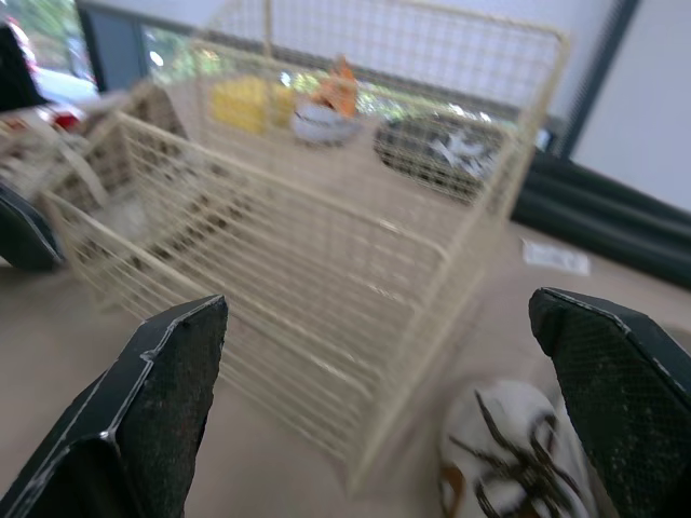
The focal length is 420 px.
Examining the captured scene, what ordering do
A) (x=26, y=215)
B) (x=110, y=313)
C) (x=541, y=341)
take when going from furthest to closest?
(x=110, y=313) → (x=26, y=215) → (x=541, y=341)

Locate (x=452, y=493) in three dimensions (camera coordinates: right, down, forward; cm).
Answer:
(5.2, 11.3, 20.2)

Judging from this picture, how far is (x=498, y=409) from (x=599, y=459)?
157 millimetres

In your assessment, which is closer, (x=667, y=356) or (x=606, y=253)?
(x=667, y=356)

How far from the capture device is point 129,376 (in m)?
0.065

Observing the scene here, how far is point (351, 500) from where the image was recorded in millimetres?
238

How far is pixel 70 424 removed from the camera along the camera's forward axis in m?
0.058

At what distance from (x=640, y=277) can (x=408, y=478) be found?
1.137 ft

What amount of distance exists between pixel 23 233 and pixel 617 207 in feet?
1.844

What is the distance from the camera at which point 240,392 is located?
11.23 inches

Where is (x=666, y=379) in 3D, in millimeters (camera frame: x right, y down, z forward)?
(48, 18, 62)

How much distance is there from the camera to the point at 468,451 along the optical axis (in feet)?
0.691

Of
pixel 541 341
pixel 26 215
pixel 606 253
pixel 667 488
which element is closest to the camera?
pixel 667 488

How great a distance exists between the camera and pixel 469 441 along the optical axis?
214 millimetres

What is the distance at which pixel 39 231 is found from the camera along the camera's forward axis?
19.2cm

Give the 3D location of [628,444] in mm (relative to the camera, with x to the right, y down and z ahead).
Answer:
(48, 31, 70)

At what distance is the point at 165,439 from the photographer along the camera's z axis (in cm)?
6.8

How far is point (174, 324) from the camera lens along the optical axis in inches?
3.05

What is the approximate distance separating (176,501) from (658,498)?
0.251 ft

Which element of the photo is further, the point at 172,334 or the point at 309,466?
the point at 309,466

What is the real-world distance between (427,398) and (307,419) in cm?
8.2

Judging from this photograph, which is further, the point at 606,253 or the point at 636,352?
the point at 606,253

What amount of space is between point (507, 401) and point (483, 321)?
5.16 inches
